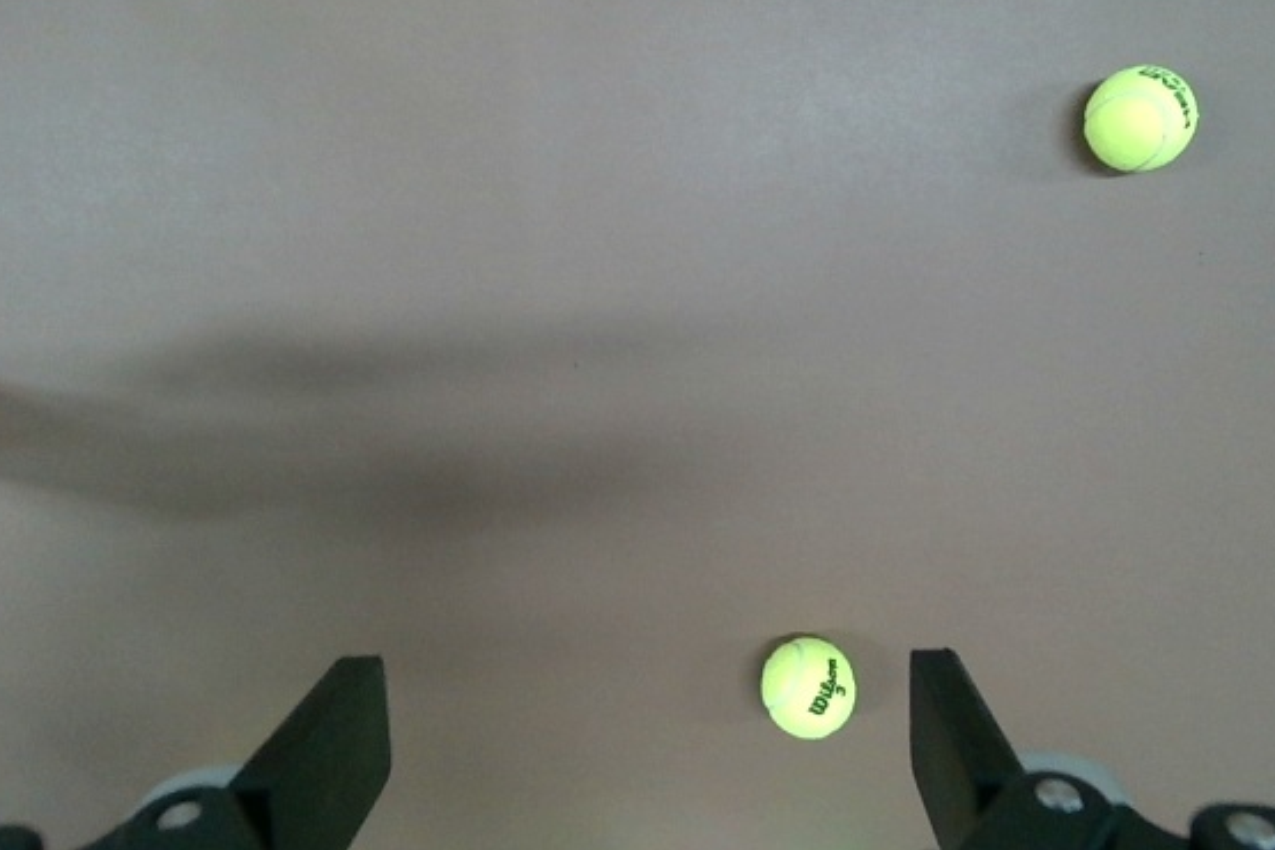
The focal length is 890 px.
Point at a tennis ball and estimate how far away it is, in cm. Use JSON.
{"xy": [1140, 109], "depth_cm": 54.9}
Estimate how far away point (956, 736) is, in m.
0.122
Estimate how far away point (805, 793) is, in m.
0.694
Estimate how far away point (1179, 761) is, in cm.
68.3
